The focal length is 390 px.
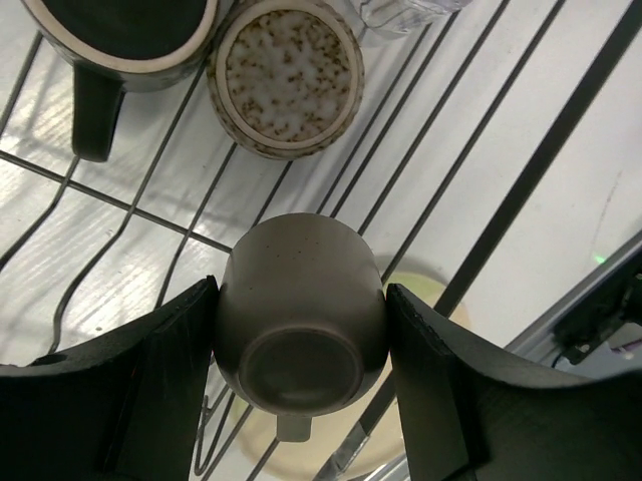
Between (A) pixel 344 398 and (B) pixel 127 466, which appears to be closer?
(B) pixel 127 466

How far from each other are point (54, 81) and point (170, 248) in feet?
0.33

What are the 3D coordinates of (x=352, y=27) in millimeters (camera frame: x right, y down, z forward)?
(19, -122, 221)

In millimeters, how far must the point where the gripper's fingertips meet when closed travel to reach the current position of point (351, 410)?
236

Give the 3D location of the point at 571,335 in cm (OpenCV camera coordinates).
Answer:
(26.3, 9.6, 40.7)

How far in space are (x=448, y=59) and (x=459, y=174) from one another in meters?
0.08

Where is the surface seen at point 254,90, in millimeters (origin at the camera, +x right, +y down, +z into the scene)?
(-27, -62, 160)

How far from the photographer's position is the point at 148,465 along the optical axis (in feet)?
0.28

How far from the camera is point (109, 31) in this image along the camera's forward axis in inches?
4.13

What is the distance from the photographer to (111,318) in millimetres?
236

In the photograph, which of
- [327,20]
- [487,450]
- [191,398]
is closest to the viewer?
[487,450]

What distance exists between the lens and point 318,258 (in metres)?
0.13

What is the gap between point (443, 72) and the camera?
9.91 inches

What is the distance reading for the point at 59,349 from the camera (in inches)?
9.10

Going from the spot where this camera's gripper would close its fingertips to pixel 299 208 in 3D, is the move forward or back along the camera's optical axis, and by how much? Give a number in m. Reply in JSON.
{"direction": "forward", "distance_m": 0.103}

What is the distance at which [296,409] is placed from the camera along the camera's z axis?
12.3cm

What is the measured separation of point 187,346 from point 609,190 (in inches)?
15.56

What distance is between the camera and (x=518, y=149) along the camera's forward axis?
29.8 centimetres

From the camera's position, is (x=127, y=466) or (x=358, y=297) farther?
(x=358, y=297)

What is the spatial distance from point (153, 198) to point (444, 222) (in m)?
0.21

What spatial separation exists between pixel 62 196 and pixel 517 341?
0.40m

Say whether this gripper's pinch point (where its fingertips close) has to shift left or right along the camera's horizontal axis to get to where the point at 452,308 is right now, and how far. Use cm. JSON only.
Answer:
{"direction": "right", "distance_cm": 6.5}

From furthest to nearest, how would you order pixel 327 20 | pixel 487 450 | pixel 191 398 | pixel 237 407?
pixel 237 407 > pixel 327 20 > pixel 191 398 > pixel 487 450

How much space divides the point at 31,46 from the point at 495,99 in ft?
0.89

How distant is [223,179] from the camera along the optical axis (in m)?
0.23

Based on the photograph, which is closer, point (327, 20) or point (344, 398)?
point (344, 398)

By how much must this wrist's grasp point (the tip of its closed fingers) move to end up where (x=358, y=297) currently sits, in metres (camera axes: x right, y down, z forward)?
(0.018, -0.001, -0.029)
